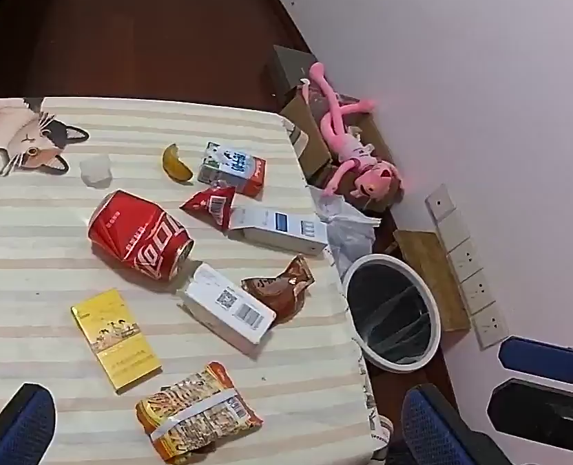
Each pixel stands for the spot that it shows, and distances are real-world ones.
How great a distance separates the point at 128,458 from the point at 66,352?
0.127m

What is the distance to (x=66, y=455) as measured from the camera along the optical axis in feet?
1.058

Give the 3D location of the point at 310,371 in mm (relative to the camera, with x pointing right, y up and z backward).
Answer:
(31, -164, -484)

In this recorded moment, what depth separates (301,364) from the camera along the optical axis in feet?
1.589

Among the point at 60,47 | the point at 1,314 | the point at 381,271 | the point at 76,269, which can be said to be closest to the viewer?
the point at 1,314

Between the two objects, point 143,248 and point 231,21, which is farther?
point 231,21

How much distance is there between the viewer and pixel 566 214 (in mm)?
770

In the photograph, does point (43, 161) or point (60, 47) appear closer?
point (43, 161)

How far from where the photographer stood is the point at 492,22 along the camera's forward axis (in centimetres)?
90.4

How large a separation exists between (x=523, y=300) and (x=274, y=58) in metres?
1.243

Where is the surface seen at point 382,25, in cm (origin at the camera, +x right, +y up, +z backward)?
(34.3, 70.1, -129.5)

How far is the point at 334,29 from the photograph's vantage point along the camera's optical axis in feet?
5.085

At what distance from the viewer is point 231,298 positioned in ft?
1.496

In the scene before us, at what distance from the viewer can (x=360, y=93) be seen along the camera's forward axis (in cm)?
142.2

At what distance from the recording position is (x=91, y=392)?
369 millimetres

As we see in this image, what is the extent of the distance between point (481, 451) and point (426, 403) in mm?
24

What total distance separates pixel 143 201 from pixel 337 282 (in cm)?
28.2

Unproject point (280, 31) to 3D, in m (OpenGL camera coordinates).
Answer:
(-0.003, 0.984, -1.906)

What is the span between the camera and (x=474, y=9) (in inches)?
37.41

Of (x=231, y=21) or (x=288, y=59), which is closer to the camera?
(x=288, y=59)

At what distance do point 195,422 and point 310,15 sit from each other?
5.815ft

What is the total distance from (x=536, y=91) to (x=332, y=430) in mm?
852

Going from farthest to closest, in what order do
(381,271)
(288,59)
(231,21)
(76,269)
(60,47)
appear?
(231,21) → (288,59) → (60,47) → (381,271) → (76,269)
